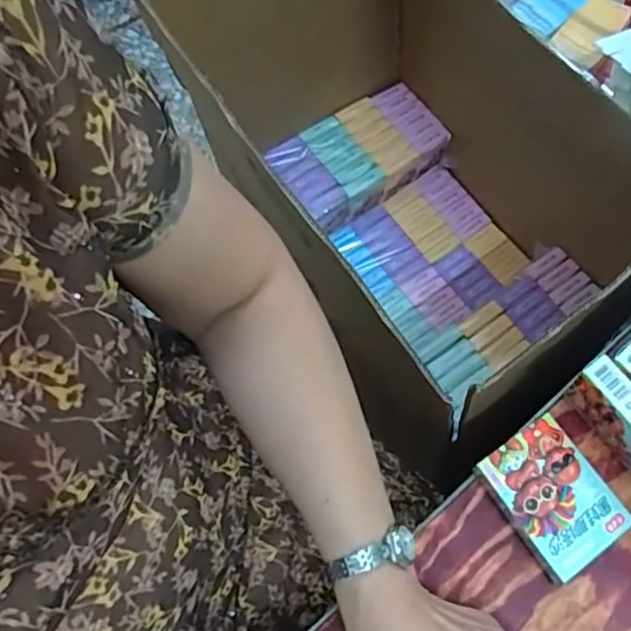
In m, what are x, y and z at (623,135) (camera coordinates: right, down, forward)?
(0.300, -0.175, 0.564)

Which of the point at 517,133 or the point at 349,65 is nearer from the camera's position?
the point at 517,133

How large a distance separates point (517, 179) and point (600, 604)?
1.914 feet

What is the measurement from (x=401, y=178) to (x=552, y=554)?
70.4 centimetres

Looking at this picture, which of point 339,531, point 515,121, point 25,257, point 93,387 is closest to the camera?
point 25,257

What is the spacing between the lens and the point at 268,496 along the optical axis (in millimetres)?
477

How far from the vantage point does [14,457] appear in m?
0.237

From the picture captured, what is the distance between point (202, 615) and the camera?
0.450 m

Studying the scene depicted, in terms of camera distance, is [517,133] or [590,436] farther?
[517,133]

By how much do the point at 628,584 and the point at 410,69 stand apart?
2.553ft

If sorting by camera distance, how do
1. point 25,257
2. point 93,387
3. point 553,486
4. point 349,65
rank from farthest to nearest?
point 349,65 → point 553,486 → point 93,387 → point 25,257

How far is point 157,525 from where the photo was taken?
39.0cm

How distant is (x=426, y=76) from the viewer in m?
0.903

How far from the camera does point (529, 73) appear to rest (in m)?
0.633

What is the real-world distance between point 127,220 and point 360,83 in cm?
77.4

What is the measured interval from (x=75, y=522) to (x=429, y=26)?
738 mm

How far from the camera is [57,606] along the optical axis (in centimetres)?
27.1

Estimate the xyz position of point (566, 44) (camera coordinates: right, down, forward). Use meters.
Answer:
(0.295, -0.317, 0.684)

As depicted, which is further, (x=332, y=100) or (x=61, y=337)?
(x=332, y=100)

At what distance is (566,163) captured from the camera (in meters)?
0.708

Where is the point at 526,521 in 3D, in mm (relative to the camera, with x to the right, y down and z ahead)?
(141, 136, 407)

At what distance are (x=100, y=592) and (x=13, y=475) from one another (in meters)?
0.154

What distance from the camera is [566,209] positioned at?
2.587 ft
